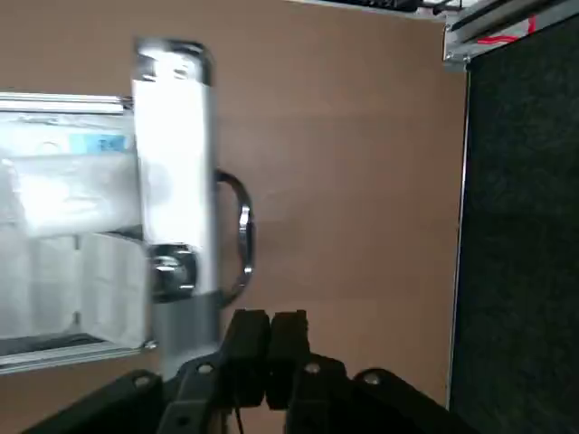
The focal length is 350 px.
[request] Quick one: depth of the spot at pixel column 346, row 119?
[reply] The camera sees the spot at pixel column 346, row 119 at a depth of 50.3 cm.
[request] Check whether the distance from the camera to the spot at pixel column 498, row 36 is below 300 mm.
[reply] No
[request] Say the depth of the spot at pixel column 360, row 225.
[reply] The camera sees the spot at pixel column 360, row 225 at a depth of 53.1 cm.
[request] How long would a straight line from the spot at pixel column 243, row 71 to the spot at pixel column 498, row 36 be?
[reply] Taking depth into account, the spot at pixel column 243, row 71 and the spot at pixel column 498, row 36 are 42.0 cm apart.
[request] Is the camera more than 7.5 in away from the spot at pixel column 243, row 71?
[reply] Yes
